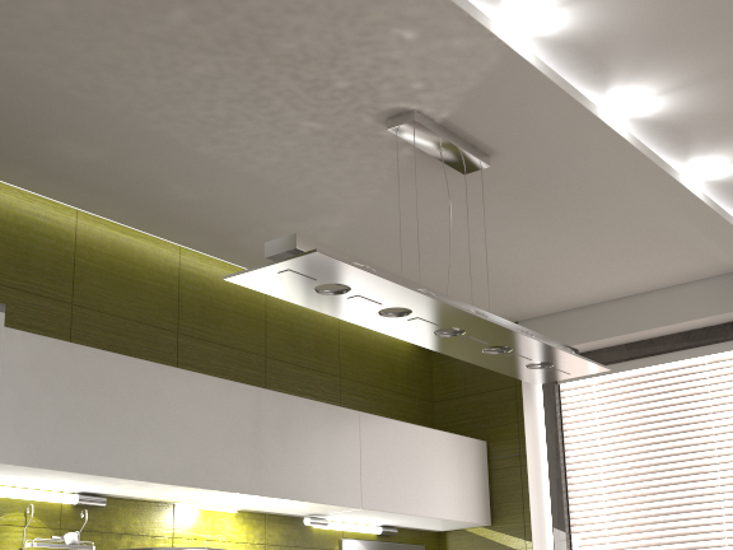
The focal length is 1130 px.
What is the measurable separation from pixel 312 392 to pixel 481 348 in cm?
168

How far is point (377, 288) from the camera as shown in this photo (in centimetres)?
316

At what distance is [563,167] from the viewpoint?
13.3 ft

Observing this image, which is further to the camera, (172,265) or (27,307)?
(172,265)

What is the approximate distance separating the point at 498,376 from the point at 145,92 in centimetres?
294

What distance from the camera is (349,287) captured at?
129 inches

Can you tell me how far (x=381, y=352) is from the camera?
5818 millimetres

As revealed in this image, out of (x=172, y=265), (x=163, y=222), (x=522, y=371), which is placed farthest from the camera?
(x=172, y=265)

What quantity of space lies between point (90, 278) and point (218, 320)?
669mm

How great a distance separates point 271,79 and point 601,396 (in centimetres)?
296

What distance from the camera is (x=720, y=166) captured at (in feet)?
14.0

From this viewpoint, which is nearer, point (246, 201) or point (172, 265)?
point (246, 201)

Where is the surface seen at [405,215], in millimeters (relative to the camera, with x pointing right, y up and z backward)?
(155, 232, -4460)

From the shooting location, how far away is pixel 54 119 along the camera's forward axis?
12.0 feet

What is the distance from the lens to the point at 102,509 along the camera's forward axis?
4.22m

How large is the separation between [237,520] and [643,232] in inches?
82.0

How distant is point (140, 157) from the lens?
155 inches

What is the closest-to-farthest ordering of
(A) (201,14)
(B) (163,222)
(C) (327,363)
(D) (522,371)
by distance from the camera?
(A) (201,14), (D) (522,371), (B) (163,222), (C) (327,363)

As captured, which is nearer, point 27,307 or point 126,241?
point 27,307

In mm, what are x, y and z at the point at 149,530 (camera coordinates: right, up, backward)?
(-822, -973, -4365)

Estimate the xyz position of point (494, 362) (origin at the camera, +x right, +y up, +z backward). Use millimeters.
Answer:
(452, -308, -3962)

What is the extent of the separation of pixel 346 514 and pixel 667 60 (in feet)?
8.36

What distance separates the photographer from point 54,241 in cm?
433
